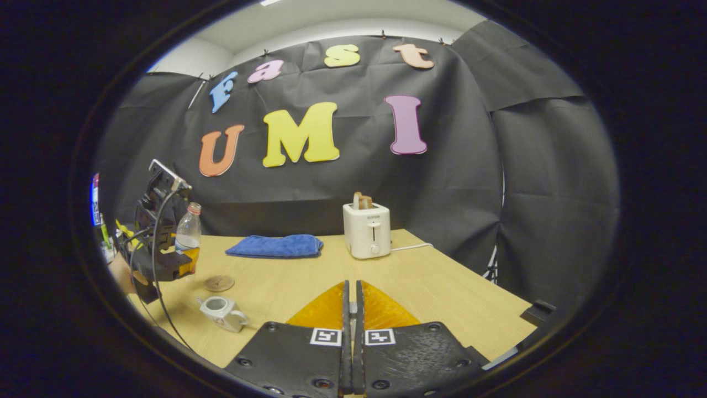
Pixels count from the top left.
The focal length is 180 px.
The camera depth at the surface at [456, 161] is twenty-five inches.
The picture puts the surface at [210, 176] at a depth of twenty-nine inches.
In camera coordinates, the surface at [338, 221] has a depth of thirty-one inches.
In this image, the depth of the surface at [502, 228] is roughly twenty-one inches.
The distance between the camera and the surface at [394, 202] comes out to thirty inches.
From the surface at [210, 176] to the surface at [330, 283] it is thirty-five inches.
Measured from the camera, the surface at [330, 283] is fifteen inches away.
